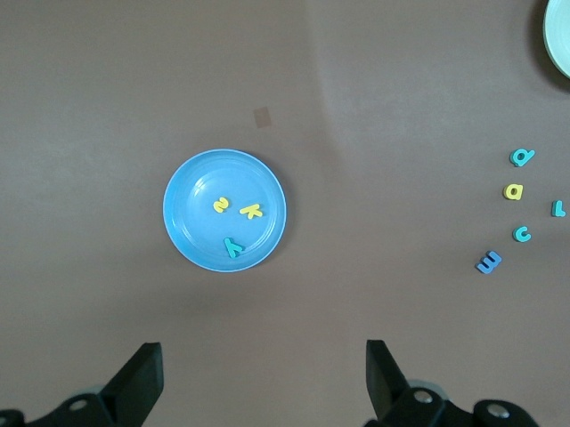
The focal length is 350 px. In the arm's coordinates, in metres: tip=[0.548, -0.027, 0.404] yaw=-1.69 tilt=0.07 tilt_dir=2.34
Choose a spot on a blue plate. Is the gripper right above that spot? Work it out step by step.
Blue plate: pixel (190, 232)
Where the gripper would land: (293, 219)
Error right in the picture ≈ -0.170 m
Error up in the picture ≈ -0.019 m
Picture right, in the arm's axes = (cos(yaw), sin(yaw)) = (cos(-1.69), sin(-1.69)) = (-0.119, -0.993)
Picture up, in the arm's axes = (-sin(yaw), cos(yaw)) = (0.993, -0.119)
Move = error right * picture right + error up * picture up = -0.170 * (-0.119, -0.993) + (-0.019) * (0.993, -0.119) = (0.001, 0.171) m
New position = tip + move = (0.548, -0.027) + (0.001, 0.171) = (0.549, 0.144) m
Length of the move = sqrt(0.001^2 + 0.171^2) = 0.171 m
Lined up (within 0.02 m)? 0.171 >= 0.02, so no
